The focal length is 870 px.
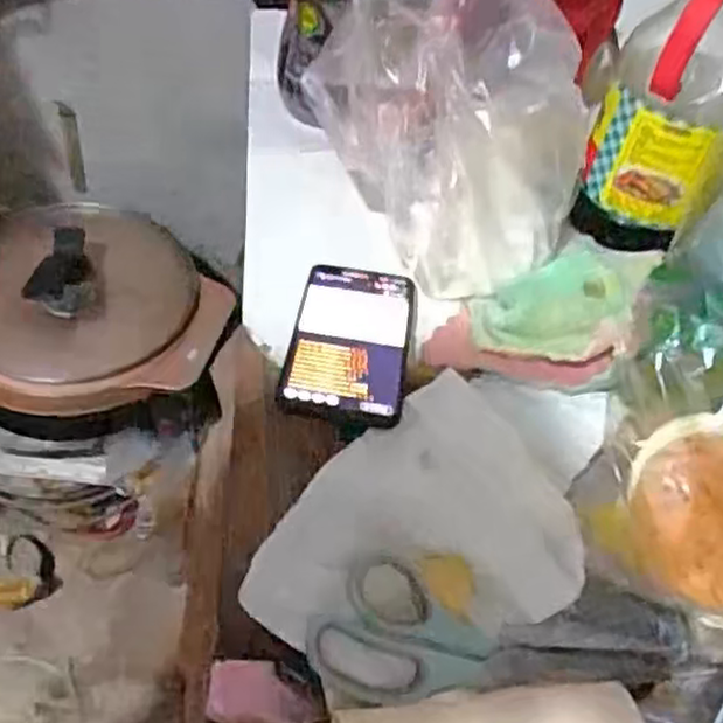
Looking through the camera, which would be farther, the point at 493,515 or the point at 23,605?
the point at 23,605

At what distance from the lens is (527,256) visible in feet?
1.93

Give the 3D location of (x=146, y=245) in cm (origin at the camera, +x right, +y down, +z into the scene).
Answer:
(-26.8, -14.4, 106.1)

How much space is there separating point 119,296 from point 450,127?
606 millimetres

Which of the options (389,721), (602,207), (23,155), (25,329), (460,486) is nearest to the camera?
(389,721)

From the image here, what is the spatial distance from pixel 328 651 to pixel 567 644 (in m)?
0.13

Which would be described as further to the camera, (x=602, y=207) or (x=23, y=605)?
(x=23, y=605)

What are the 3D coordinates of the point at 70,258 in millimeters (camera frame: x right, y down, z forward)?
(-347, -123, 1010)

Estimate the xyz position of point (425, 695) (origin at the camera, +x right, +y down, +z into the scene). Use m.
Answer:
(0.031, 0.167, 0.451)

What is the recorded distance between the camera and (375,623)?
0.45 m

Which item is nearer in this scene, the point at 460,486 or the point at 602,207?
the point at 460,486

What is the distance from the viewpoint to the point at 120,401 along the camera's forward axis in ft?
3.17

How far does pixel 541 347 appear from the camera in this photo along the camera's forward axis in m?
0.53

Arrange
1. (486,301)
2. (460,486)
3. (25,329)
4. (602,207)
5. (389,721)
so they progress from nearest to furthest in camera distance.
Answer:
(389,721) → (460,486) → (486,301) → (602,207) → (25,329)

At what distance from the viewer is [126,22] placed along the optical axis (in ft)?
3.34

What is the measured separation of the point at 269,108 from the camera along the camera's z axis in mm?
770

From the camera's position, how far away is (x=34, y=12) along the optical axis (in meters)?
1.04

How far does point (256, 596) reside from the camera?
0.45 meters

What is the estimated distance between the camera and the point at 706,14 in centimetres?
52.7

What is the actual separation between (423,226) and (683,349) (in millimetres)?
172

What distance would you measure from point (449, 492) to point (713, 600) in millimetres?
143

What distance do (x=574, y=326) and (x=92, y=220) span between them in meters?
0.75

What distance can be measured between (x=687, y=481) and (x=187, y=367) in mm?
624
